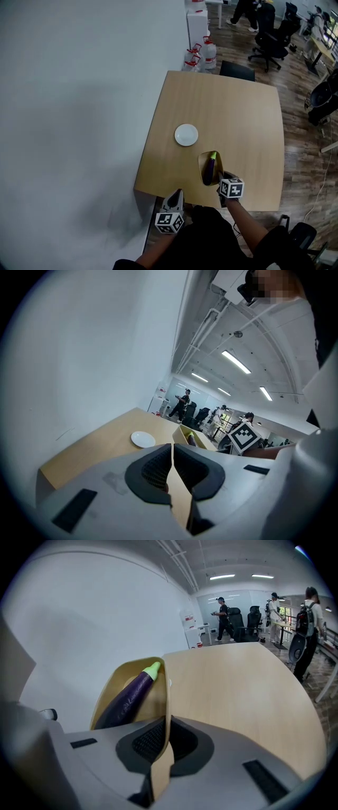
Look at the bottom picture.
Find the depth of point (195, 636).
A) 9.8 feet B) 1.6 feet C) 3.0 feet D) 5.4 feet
D
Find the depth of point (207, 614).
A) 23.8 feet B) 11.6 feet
B
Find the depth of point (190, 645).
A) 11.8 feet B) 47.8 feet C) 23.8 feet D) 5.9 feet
D
